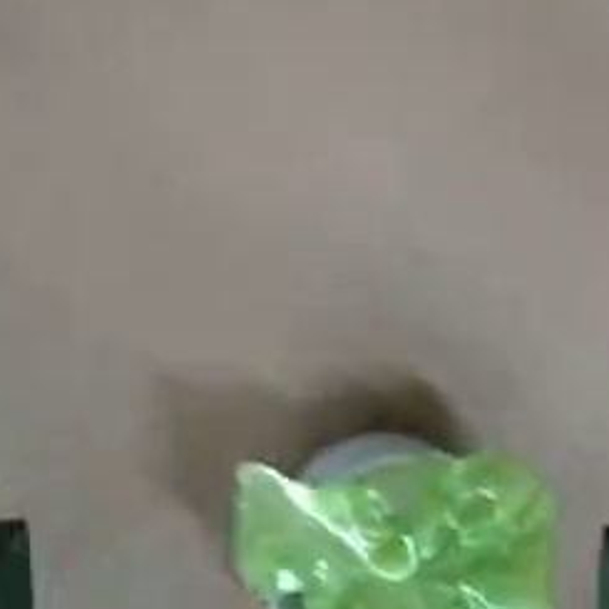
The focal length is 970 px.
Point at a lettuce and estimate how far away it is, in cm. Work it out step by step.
Pixel: (393, 572)
Endpoints: (239, 575), (553, 575)
Size in pixels = 553 - 239 = 314 px
Physical size: about 13.7 cm
Depth = focal length * physical size / size in pixels = 970 * 13.7 / 314 = 42.3 cm
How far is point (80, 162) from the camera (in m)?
0.390
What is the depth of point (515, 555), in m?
0.417
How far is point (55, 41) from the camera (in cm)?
37.5
